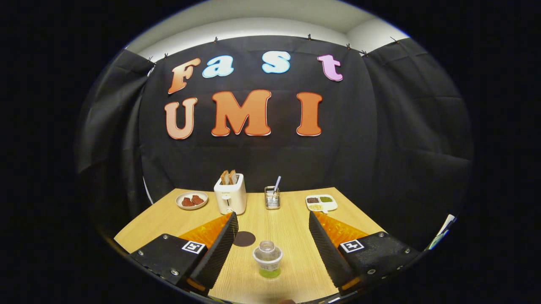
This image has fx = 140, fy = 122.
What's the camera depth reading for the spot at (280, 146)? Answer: Maybe 772 mm.
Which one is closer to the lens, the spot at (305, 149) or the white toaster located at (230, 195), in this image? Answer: That's the white toaster located at (230, 195).
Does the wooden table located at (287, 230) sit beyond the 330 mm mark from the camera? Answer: yep
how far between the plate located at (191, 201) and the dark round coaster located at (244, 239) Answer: About 422 mm apart.
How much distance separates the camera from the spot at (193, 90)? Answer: Roughly 706 mm.
